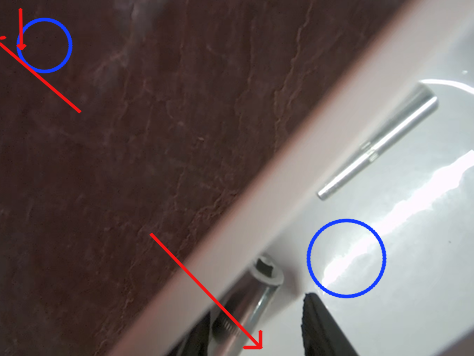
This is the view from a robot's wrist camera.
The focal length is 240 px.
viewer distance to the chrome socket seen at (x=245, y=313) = 3.4 inches.
